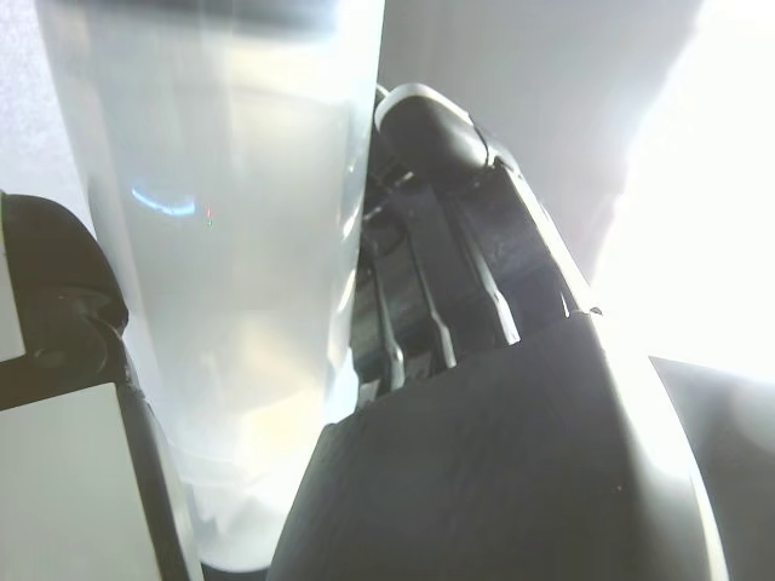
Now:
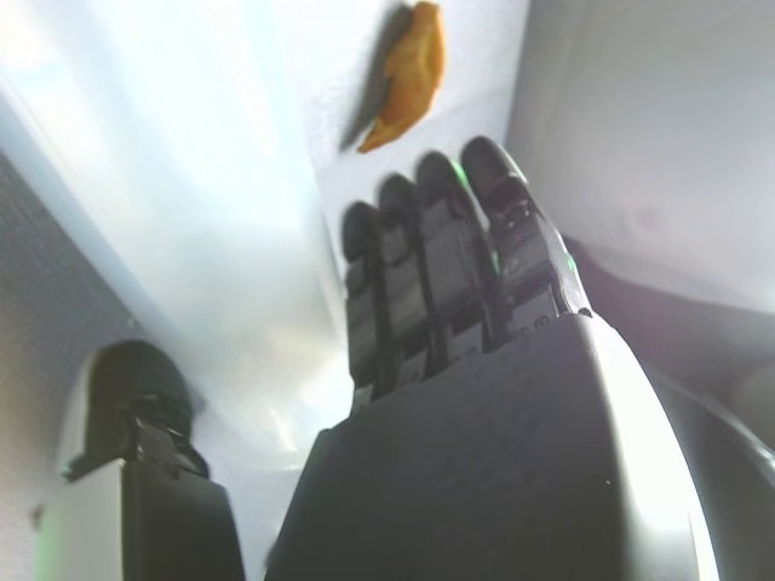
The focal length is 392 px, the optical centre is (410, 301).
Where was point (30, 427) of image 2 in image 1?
out of view
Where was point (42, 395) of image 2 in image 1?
out of view
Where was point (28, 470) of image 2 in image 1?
out of view
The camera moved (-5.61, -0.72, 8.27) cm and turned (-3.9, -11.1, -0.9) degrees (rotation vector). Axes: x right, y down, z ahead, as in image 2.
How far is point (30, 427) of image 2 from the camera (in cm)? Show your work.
In image 1: out of view, so can't triangulate
Depth by eye ≈ 14.0 cm
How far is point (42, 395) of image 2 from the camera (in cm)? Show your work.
In image 1: out of view, so can't triangulate
Depth by eye ≈ 13.9 cm
